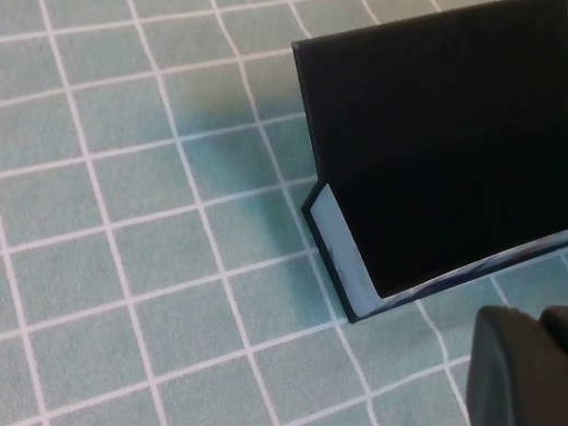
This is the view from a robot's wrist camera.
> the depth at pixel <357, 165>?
Roughly 13.1 inches from the viewpoint.
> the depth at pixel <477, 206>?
Roughly 13.4 inches from the viewpoint.
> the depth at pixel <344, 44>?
Roughly 12.7 inches from the viewpoint.
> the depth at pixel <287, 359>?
Roughly 12.9 inches from the viewpoint.
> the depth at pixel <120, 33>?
Roughly 15.2 inches from the viewpoint.
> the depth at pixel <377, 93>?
Roughly 13.0 inches from the viewpoint.
